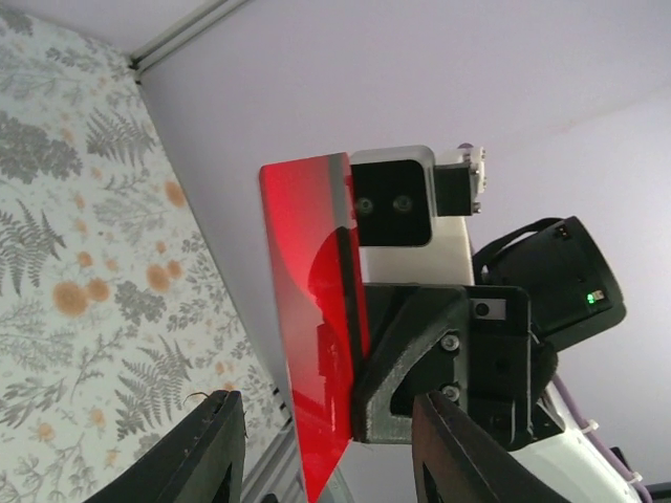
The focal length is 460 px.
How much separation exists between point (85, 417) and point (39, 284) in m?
0.15

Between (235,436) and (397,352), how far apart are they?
80 mm

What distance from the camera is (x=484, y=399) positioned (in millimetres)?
195

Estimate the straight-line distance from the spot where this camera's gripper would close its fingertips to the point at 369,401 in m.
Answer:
0.04

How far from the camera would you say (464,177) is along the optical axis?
20.0 centimetres

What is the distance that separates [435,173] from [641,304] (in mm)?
639

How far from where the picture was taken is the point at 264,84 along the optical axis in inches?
30.39

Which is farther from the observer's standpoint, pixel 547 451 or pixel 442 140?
pixel 442 140

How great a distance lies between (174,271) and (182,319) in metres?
0.07

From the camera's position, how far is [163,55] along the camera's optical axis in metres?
0.80

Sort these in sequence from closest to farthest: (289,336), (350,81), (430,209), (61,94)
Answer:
1. (289,336)
2. (430,209)
3. (61,94)
4. (350,81)

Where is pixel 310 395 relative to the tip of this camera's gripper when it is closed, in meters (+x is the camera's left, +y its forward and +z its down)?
(0.005, 0.020, 0.002)

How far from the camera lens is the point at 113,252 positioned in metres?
0.57

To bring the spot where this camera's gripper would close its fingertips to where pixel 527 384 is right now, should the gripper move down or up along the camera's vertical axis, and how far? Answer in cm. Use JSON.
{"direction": "down", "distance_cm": 2.3}

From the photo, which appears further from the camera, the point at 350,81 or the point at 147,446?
the point at 350,81

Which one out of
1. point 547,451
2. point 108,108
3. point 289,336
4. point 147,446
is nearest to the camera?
point 289,336

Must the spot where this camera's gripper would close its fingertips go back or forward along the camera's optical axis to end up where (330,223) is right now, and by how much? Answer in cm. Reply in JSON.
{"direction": "forward", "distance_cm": 2.9}

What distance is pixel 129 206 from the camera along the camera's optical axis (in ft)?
2.07

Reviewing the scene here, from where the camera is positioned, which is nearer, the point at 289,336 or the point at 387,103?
the point at 289,336

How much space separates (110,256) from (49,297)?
0.11 meters

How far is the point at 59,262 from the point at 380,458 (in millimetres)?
645

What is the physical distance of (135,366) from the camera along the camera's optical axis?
0.54 metres

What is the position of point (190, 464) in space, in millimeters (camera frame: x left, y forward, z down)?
(20, 63, 30)

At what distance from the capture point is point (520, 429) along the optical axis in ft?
0.64

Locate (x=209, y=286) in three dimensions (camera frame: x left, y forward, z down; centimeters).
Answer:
(20.6, 73.1, 5.7)

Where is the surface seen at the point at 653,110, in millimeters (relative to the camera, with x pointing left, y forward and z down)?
(-441, 637, -196)

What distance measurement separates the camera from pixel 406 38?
70.3 cm
